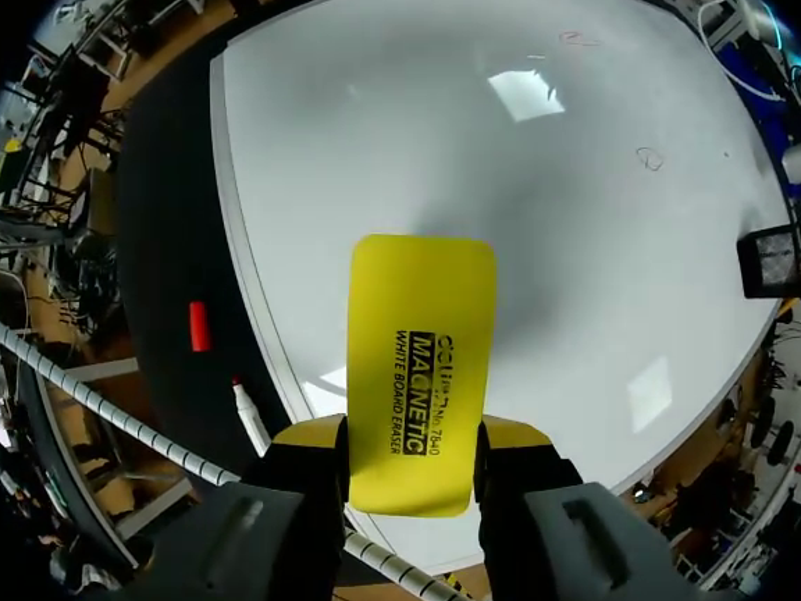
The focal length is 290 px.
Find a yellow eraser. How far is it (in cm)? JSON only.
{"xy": [422, 291], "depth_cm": 8.9}
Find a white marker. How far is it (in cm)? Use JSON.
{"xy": [248, 413], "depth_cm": 17.4}
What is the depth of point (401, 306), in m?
0.089
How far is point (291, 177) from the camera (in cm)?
18.3
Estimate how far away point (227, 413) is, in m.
0.183
